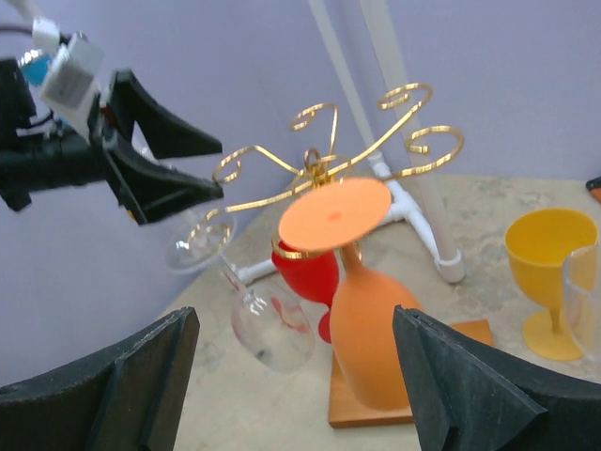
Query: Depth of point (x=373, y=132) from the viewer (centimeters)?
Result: 87.7cm
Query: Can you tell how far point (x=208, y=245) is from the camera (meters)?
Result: 0.339m
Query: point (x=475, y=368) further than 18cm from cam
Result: no
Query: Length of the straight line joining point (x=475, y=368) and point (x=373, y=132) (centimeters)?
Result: 83.6cm
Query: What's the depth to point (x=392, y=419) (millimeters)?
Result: 476mm
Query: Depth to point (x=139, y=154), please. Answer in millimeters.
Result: 351mm
